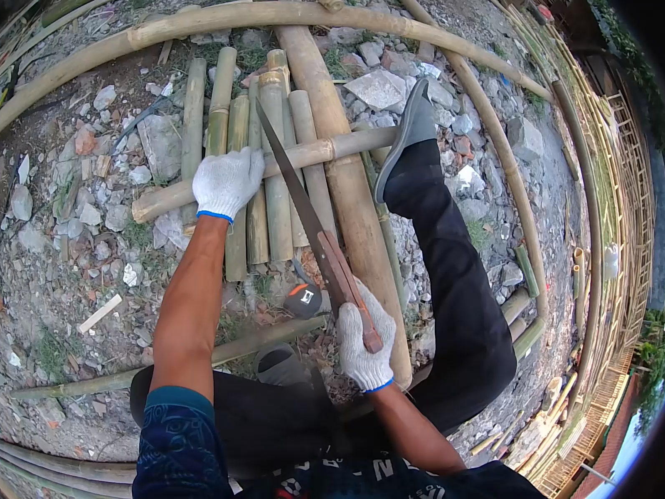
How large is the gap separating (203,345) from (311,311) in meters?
0.300

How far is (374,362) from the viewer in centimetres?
31.2

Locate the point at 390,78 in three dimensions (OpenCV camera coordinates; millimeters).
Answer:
(177, -476, 590)

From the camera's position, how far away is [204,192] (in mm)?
365

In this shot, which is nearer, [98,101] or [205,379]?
[205,379]

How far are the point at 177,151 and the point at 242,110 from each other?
0.545ft

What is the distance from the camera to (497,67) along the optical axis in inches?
27.14

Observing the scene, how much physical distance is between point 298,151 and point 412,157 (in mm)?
204

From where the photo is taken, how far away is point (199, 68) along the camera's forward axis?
429mm

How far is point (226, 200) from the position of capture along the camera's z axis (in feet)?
1.234

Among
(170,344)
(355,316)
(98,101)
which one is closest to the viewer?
(170,344)

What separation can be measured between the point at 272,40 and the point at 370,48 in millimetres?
285

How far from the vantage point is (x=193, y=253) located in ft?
1.033

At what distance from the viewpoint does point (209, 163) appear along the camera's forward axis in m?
0.355

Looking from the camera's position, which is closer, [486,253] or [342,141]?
[342,141]

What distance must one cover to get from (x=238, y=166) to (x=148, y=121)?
0.308 metres

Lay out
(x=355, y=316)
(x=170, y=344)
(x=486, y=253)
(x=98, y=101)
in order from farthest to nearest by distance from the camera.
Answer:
(x=486, y=253) > (x=98, y=101) > (x=355, y=316) > (x=170, y=344)

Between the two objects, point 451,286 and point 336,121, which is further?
point 336,121

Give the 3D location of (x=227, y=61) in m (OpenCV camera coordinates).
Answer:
(-0.223, -0.429, 0.426)

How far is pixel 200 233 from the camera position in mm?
337

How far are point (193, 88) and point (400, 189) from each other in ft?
1.632

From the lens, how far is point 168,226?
0.438 metres

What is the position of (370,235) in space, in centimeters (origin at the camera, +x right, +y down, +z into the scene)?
(7.7, -2.8, 52.0)
